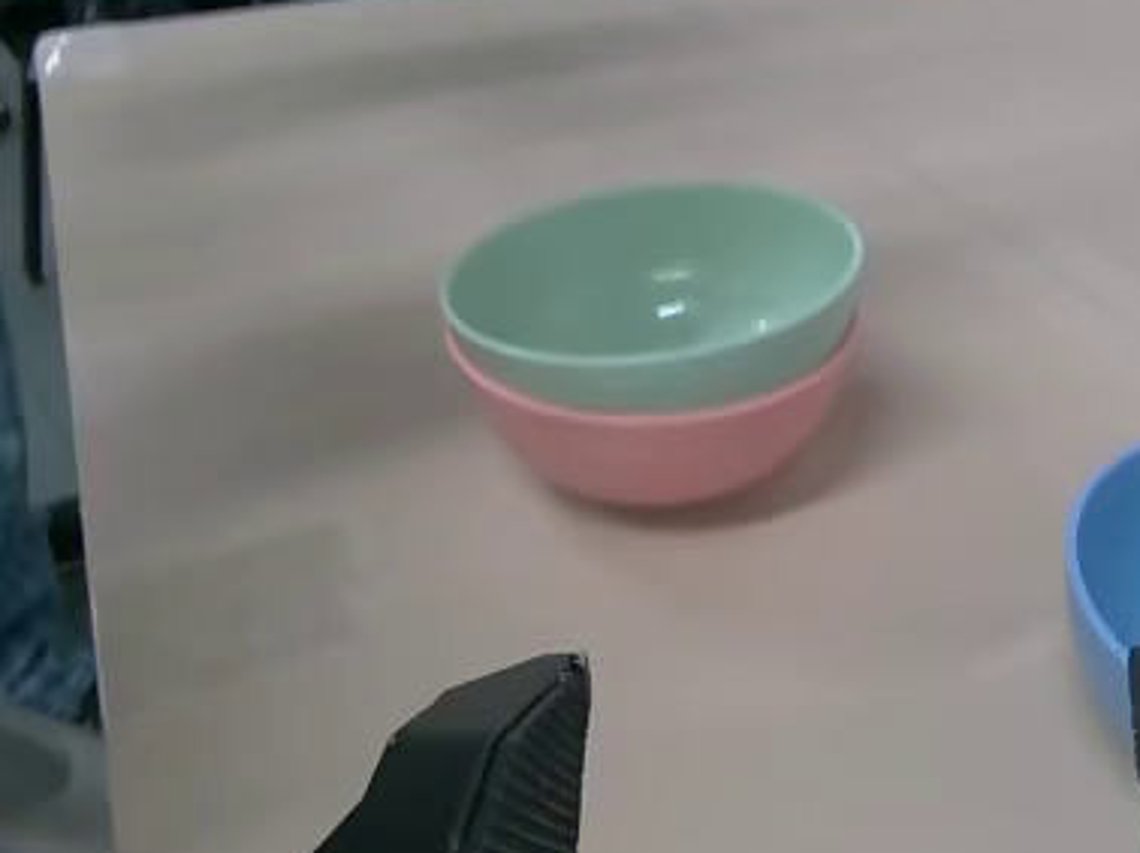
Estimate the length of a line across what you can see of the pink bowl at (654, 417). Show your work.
Physical size ≈ 9.7 cm
Edge pixels: (492, 421), (823, 414)
Apparent size = √((823 - 492)² + (421 - 414)²) = 331 px
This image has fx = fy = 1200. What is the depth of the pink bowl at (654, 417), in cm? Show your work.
Depth = focal length · physical size / apparent size = 1200 · 9.7 / 331 = 35.2 cm
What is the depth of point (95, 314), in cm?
47.0
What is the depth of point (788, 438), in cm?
35.4
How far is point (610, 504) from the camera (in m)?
0.378
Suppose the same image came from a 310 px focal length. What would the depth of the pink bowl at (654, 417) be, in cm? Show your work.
Depth = focal length · physical size / apparent size = 310 · 9.7 / 331 = 9.1 cm
